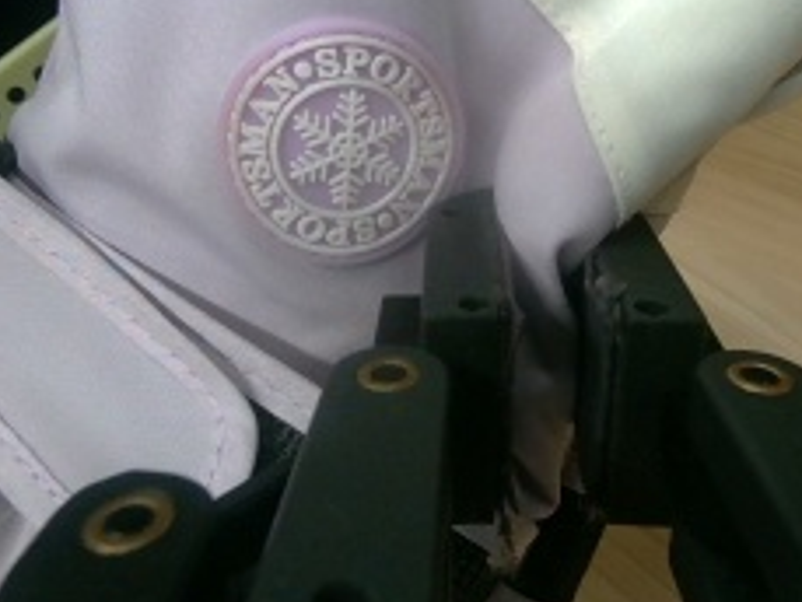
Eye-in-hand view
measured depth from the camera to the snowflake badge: 9.1 centimetres.
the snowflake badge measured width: 2.7 centimetres.
